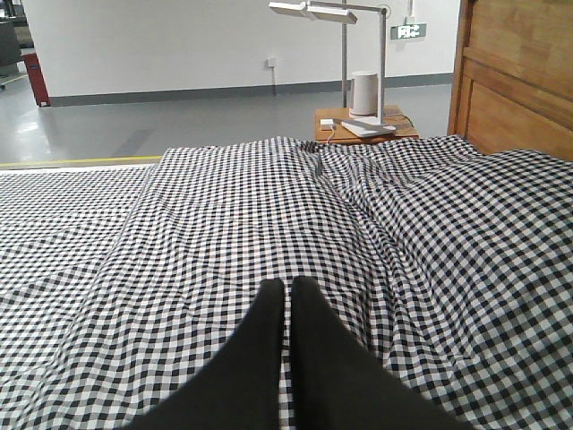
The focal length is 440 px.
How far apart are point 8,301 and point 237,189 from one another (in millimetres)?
542

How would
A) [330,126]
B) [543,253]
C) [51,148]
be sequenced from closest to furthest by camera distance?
1. [543,253]
2. [330,126]
3. [51,148]

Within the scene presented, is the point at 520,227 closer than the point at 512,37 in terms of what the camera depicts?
Yes

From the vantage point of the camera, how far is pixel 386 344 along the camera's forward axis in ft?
2.25

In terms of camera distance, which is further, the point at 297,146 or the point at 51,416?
the point at 297,146

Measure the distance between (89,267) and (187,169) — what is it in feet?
1.41

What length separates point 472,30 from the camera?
1.37 meters

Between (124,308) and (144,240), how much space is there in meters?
0.24

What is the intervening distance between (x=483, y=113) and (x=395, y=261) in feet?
2.30

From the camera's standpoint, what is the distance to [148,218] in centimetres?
102.6

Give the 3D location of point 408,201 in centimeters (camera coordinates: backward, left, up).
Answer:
(-92.8, -24.6, 0.4)

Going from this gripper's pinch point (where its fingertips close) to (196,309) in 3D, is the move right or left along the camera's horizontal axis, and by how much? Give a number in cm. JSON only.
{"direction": "left", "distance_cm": 14.6}

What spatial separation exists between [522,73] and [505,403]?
0.82m

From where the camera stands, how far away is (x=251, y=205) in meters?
1.03

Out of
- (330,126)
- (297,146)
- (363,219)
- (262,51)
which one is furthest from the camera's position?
(262,51)

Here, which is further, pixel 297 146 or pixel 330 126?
pixel 330 126

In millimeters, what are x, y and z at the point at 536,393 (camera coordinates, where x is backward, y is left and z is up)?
(-565, -309, -240)

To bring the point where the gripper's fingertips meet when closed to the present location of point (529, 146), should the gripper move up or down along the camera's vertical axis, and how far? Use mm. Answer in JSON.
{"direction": "up", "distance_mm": 167}

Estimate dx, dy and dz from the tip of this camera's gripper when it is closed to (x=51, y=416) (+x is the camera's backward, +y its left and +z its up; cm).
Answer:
(-41.7, 29.0, -22.8)

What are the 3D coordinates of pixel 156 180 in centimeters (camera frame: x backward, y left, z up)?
(-125.7, 38.3, 6.4)

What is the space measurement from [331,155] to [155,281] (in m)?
0.80

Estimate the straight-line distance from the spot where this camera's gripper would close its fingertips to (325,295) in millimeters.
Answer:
604

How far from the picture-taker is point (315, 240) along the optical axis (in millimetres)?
862

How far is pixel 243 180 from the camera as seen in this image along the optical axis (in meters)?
1.17

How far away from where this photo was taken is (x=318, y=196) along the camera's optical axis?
1.04 m

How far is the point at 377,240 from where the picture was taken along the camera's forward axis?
947 millimetres

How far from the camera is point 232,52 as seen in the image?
4723 millimetres
